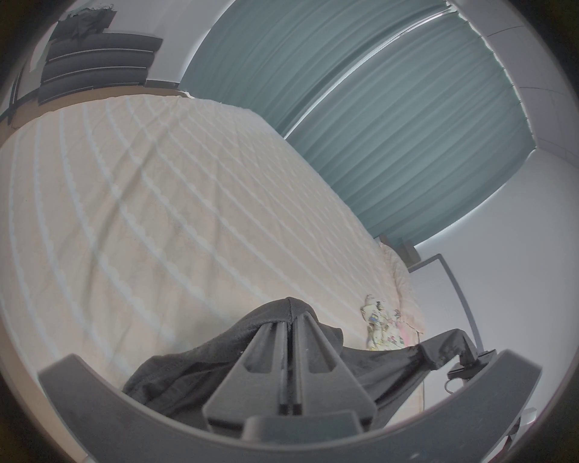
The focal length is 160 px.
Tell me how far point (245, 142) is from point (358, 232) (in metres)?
0.853

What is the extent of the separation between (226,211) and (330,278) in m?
0.379

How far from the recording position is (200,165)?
0.367 metres

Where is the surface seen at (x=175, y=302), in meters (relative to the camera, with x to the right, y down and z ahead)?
(-0.168, 0.105, 0.189)

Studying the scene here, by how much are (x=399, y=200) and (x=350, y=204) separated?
49.8 cm

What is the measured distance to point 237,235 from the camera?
0.339m

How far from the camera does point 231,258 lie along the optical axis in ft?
0.983

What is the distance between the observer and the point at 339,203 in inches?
41.51

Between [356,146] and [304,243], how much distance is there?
119.7 centimetres

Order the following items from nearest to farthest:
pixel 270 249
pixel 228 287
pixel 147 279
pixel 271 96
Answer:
pixel 147 279 < pixel 228 287 < pixel 270 249 < pixel 271 96

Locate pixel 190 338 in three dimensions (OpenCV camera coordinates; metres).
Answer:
(-0.142, 0.154, 0.175)

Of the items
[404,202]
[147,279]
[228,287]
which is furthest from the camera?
[404,202]

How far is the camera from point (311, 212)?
26.26 inches

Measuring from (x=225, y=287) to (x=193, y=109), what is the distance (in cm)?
69.6

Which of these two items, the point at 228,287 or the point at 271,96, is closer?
the point at 228,287

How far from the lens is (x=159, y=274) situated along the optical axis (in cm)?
19.2

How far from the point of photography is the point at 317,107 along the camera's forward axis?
1122 millimetres

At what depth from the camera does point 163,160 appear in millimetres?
288

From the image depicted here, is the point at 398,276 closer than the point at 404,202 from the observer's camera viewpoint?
Yes

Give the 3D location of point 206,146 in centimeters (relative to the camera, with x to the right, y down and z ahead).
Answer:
(-25.9, -26.7, 42.1)

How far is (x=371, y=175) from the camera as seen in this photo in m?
1.306

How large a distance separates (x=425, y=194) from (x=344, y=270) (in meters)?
1.381

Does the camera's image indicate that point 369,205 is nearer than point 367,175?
No
